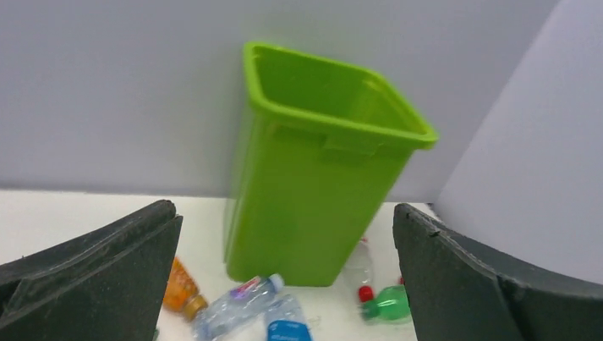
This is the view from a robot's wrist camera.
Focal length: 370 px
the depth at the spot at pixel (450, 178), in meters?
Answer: 1.119 meters.
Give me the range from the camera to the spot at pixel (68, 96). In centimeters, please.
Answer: About 64.8 centimeters from the camera.
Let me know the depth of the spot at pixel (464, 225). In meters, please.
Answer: 1.058 meters, roughly.
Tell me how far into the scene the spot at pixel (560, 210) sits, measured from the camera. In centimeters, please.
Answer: Depth: 83.4 centimeters.
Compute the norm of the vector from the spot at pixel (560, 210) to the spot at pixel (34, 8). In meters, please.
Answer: Estimated: 1.100 meters.
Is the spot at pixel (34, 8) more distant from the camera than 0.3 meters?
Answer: yes
